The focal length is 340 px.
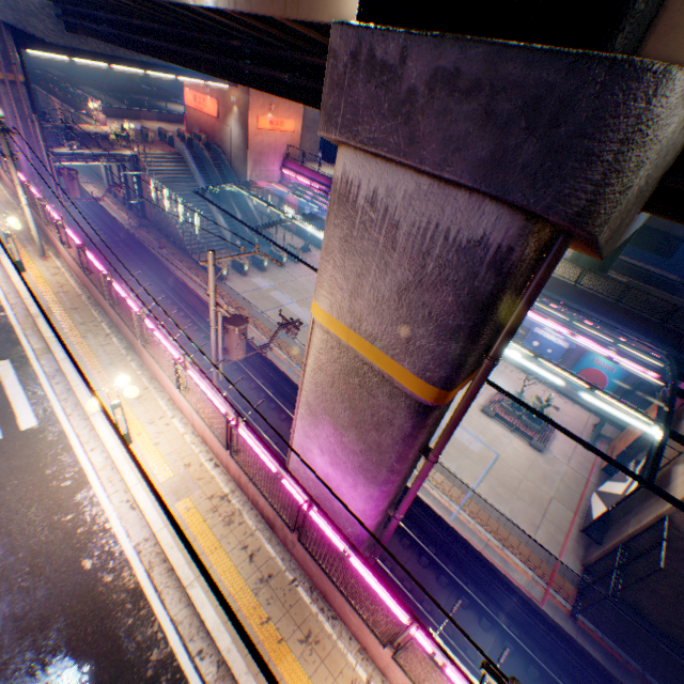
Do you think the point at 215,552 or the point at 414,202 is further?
the point at 215,552

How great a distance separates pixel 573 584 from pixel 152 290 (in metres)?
31.6

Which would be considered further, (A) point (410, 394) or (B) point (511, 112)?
(A) point (410, 394)

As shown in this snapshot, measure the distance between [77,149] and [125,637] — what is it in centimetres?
3525

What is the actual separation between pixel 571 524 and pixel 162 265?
1306 inches

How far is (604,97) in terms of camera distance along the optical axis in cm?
300

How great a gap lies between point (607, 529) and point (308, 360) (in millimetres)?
16368

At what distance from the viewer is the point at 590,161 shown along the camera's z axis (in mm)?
3229

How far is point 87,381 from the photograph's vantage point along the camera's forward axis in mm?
3186

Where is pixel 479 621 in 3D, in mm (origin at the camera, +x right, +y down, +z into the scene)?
(5515, 11224, 13734)

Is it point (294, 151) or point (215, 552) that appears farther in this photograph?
point (294, 151)

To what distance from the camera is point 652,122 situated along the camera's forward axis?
118 inches

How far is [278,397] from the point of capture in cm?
2109

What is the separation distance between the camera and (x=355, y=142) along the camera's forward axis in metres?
4.85

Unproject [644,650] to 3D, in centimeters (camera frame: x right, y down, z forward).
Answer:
(1153, 1173, 1302)

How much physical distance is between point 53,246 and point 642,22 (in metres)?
20.8

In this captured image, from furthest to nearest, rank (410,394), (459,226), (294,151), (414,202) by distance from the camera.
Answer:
(294,151) → (410,394) → (414,202) → (459,226)

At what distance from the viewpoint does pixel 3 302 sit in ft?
41.8

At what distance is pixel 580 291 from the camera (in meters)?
21.9

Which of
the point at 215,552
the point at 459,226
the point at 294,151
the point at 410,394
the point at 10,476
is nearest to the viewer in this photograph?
the point at 459,226

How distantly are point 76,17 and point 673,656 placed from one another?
138ft

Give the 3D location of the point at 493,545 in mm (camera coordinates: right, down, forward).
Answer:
(6671, 8981, 15086)

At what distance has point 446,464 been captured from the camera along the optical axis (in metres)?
18.0
